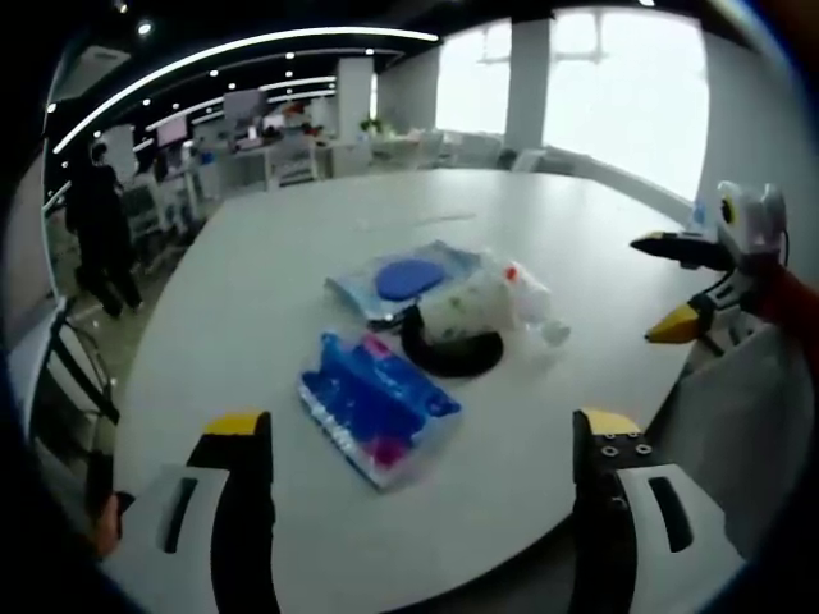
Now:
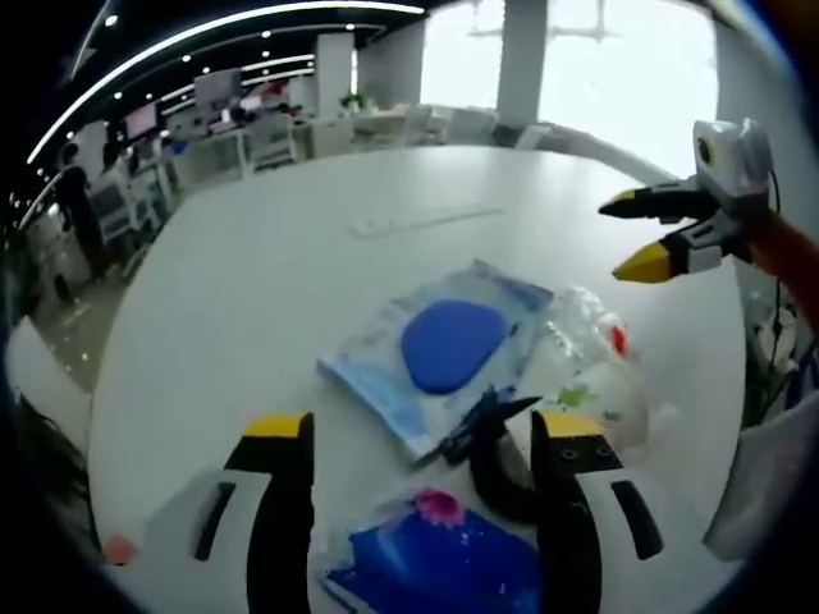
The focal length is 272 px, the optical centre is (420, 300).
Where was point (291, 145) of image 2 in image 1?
[312, 164]
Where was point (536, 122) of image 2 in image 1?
[539, 146]
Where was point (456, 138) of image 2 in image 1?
[465, 162]
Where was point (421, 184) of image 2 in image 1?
[415, 199]
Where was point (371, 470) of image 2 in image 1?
[346, 333]
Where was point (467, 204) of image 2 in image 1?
[446, 211]
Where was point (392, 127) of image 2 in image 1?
[407, 151]
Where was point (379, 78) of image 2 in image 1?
[397, 103]
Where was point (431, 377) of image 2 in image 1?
[389, 291]
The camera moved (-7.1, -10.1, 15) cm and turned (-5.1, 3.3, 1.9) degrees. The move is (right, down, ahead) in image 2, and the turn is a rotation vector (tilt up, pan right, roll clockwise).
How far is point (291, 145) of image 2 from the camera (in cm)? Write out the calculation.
Match in image 1: (312, 164)
Lens distortion: too large to triangulate
Estimated depth ≈ 223.1 cm
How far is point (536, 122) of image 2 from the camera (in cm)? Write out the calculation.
Match in image 1: (539, 146)
Lens distortion: too large to triangulate
Estimated depth ≈ 218.8 cm
